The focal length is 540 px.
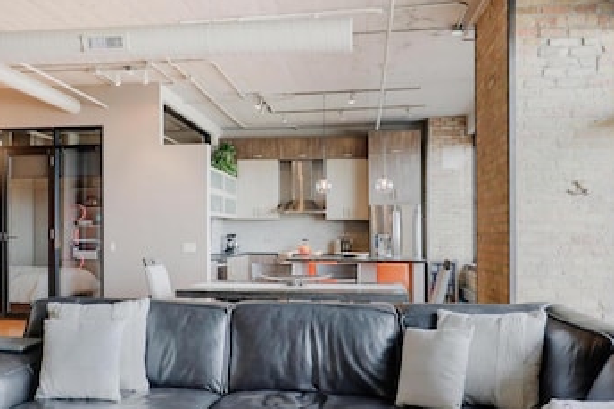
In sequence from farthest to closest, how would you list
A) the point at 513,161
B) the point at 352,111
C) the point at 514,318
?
the point at 352,111
the point at 513,161
the point at 514,318

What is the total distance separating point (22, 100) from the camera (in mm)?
6926

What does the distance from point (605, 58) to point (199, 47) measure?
2905 mm

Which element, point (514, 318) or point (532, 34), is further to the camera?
point (532, 34)

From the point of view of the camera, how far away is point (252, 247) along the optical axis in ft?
32.3

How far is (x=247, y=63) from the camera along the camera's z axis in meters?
6.01

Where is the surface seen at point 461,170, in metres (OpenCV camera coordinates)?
(2.44, -0.52, 8.80)

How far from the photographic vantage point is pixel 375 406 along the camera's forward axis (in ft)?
7.98

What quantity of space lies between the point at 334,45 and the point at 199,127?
16.3ft

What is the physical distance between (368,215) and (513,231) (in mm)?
5436

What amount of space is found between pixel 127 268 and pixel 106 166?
1351 mm

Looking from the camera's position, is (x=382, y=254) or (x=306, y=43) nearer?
(x=306, y=43)

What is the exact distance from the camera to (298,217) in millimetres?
9730

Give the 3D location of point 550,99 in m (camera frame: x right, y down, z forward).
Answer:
(1.70, -0.73, 3.94)

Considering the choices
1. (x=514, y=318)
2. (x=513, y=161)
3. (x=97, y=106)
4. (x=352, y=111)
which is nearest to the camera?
(x=514, y=318)

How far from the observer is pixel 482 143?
4.64 meters

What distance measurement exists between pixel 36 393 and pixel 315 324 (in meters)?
1.38

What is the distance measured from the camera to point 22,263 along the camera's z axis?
23.1ft

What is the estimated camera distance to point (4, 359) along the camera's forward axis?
251 centimetres

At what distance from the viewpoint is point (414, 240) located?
8.82 metres

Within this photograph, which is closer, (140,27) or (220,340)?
(220,340)

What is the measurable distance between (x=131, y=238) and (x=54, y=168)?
1.40 meters

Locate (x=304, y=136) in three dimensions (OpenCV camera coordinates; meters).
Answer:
(-0.07, -1.19, 9.66)
